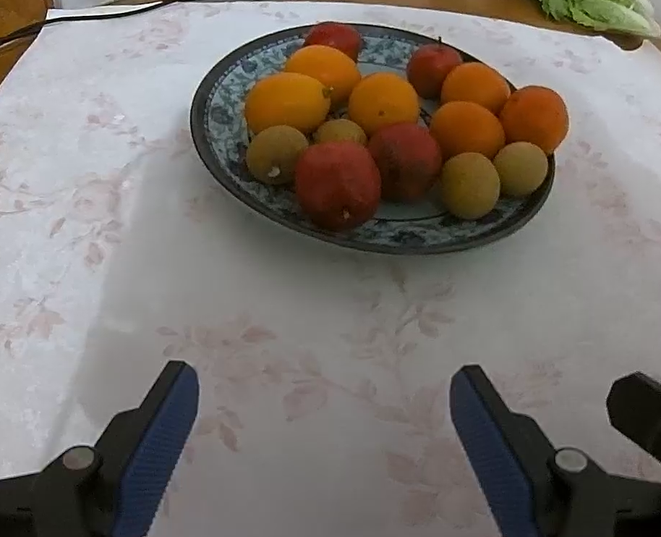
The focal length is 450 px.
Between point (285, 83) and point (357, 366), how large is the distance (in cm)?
11.8

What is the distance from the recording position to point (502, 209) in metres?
0.18

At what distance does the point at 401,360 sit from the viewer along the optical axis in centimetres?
14.8

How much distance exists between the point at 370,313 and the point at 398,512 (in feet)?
0.23

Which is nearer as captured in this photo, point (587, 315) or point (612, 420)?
point (612, 420)

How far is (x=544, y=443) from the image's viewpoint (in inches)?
3.07

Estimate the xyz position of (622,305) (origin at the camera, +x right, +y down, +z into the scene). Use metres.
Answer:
(0.132, 0.018, 0.169)

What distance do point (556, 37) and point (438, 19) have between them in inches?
4.53

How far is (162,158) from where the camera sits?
7.64 inches

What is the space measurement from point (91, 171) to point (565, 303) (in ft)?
0.73

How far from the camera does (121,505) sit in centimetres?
6.4

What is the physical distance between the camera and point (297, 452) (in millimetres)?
128

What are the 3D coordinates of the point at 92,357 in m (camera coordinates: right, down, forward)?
(-0.083, 0.032, 0.138)

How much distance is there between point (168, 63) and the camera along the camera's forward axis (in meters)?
0.24

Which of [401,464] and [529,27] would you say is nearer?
[401,464]

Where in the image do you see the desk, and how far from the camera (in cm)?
(267,337), 14.9 cm

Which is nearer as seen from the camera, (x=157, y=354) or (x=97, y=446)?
(x=97, y=446)

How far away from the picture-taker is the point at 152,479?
0.08 m
